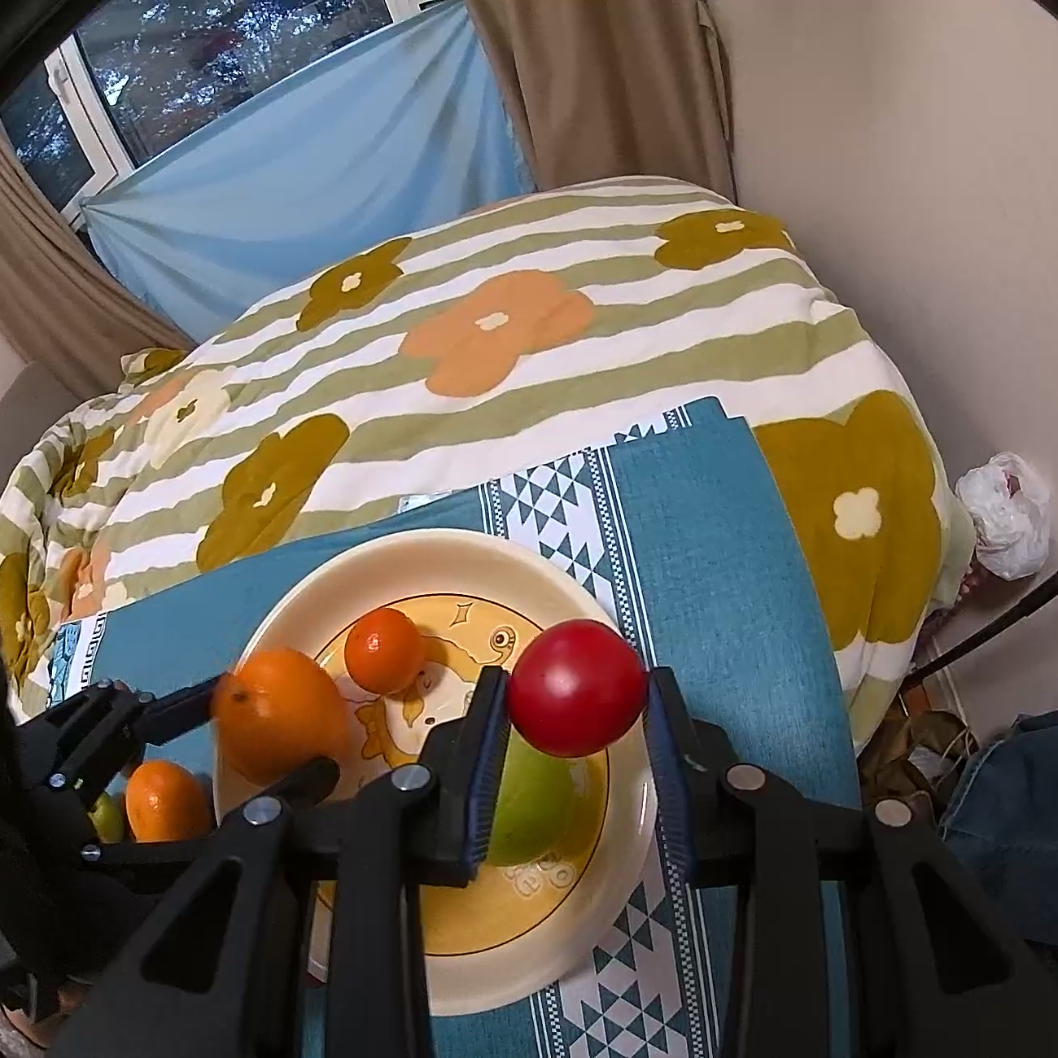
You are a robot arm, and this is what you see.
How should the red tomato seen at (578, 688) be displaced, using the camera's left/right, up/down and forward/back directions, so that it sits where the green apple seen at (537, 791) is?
Left 12 mm, down 42 mm, forward 35 mm.

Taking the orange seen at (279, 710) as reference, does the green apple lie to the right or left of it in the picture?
Right.

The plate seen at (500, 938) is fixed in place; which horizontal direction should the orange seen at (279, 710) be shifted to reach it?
Right.

